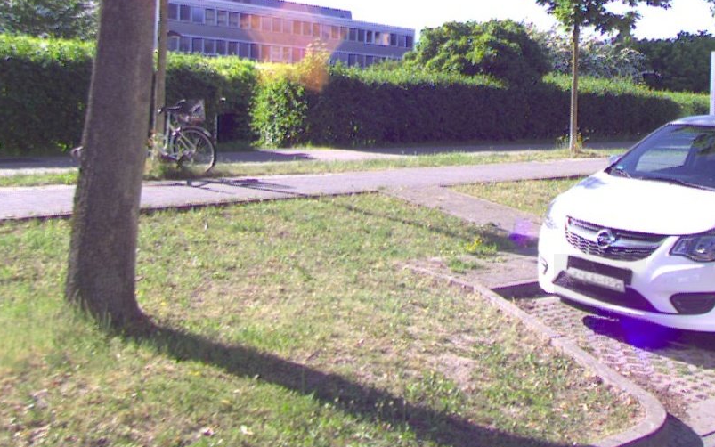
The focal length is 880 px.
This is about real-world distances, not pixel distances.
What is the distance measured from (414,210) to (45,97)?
23.6ft

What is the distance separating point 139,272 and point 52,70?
8403 millimetres

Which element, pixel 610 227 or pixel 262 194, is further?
pixel 262 194

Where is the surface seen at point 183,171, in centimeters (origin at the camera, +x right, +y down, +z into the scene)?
(-217, -64, 1125)

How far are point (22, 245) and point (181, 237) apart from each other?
1309mm

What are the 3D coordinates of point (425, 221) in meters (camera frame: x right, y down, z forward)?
(0.71, -0.02, 9.19)

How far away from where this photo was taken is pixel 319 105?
1809 centimetres

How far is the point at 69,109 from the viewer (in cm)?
1443

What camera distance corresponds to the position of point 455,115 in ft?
69.8

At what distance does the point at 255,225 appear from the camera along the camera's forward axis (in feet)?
27.9

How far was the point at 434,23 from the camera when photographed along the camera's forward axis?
84.1 feet

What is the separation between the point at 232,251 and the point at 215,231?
781mm

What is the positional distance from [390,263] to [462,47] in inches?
666

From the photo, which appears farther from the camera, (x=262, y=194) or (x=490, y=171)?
(x=490, y=171)

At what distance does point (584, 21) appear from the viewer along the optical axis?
58.0 ft

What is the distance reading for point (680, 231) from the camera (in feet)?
18.1

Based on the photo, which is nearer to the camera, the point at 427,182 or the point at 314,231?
the point at 314,231

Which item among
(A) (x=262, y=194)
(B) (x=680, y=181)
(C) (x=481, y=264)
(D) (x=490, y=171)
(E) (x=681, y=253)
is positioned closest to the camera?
(E) (x=681, y=253)

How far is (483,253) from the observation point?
7.87 meters

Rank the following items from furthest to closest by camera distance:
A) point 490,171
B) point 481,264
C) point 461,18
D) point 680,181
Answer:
point 461,18 → point 490,171 → point 481,264 → point 680,181

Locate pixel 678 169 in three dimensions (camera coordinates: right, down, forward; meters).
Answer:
(2.29, -0.37, 6.20)

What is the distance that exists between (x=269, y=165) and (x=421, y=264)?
18.6 ft

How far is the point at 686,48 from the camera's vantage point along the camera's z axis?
7116 cm
